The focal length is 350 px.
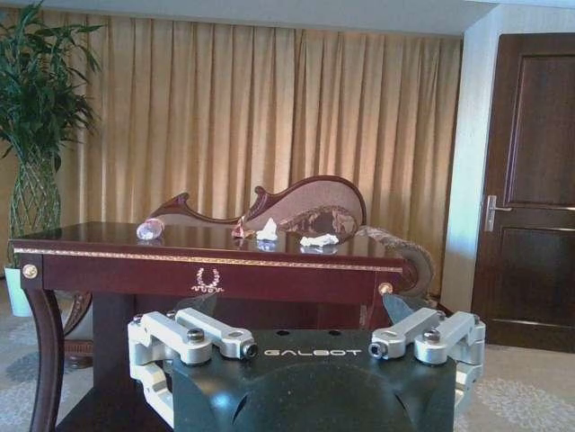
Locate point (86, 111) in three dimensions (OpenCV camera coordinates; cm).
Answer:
(-158.0, -85.1, 280.1)

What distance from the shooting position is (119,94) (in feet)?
10.022

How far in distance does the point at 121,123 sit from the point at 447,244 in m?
2.956

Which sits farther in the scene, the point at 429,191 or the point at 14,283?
the point at 429,191

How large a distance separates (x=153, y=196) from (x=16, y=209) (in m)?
1.009

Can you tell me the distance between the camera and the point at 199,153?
312.7cm

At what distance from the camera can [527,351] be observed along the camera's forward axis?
7.466 feet

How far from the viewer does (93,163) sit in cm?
309.5

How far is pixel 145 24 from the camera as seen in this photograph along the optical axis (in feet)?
9.896

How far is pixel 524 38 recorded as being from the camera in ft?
7.246

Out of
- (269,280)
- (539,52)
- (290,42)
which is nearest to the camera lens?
(269,280)

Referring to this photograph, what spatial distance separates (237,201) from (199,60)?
1.266m

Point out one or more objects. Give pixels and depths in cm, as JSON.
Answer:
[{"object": "table", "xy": [207, 261], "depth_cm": 106.1}]

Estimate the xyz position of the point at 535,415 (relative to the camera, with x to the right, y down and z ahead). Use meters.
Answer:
(1.170, 0.923, 1.626)

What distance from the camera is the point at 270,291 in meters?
1.075

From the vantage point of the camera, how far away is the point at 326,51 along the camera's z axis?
10.222 feet

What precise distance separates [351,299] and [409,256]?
863 millimetres

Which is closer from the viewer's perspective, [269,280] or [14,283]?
[269,280]
